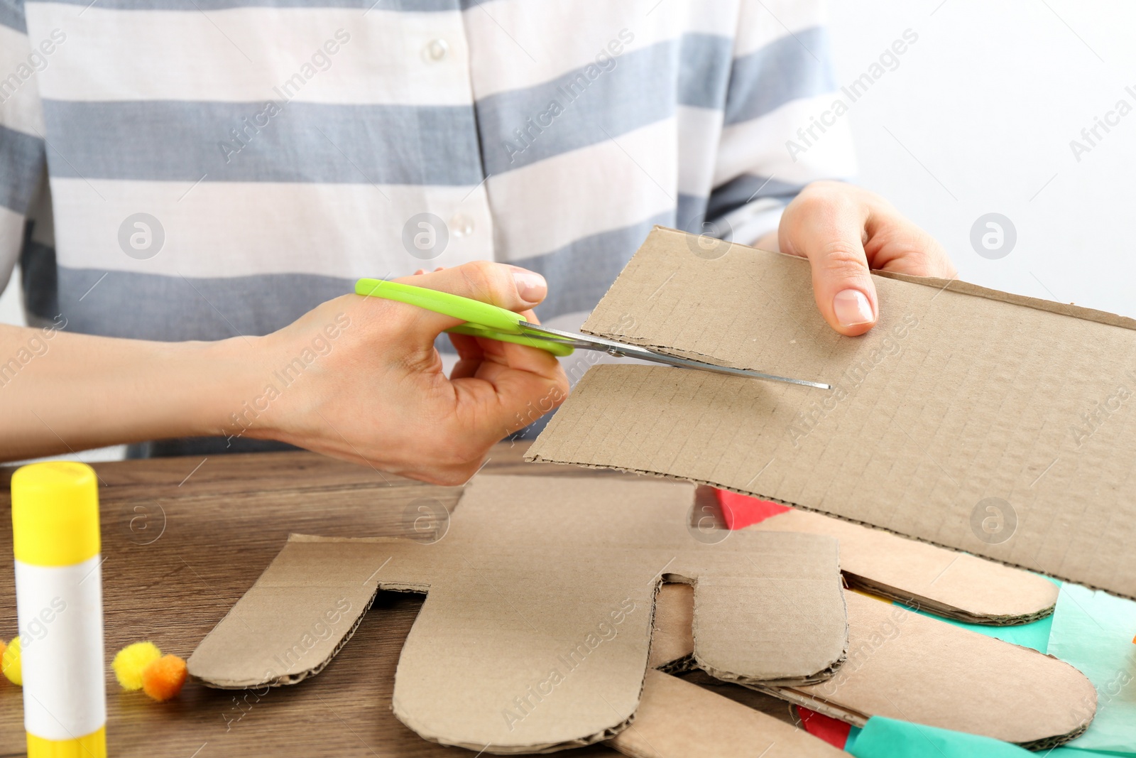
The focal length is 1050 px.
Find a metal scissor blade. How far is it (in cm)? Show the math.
Location: (656, 356)
Edge pixels: (520, 324), (831, 388)
Apparent size = √((831 − 520)² + (388 − 324)²) = 318 px
True size ≈ 12.0 cm
Depth = focal length × true size / apparent size = 1050 × 12.0 / 318 = 39.6 cm
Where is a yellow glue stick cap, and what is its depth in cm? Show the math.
Location: (55, 513)
Edge pixels: (55, 462), (55, 565)
Apparent size = 565 − 462 = 103 px
True size ≈ 2.8 cm
Depth = focal length × true size / apparent size = 1050 × 2.8 / 103 = 28.5 cm
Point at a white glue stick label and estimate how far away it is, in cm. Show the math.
Location: (62, 649)
Edge pixels: (57, 567), (66, 738)
Apparent size = √((66 − 57)² + (738 − 567)²) = 171 px
True size ≈ 4.8 cm
Depth = focal length × true size / apparent size = 1050 × 4.8 / 171 = 29.5 cm
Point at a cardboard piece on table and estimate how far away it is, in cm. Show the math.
Location: (935, 676)
Edge pixels: (659, 629), (1095, 707)
Apparent size = √((1095 − 659)² + (707 − 629)²) = 443 px
True size ≈ 14.8 cm
Depth = focal length × true size / apparent size = 1050 × 14.8 / 443 = 35.1 cm
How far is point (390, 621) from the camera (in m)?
0.394
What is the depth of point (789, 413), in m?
0.364
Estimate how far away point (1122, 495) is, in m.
0.328
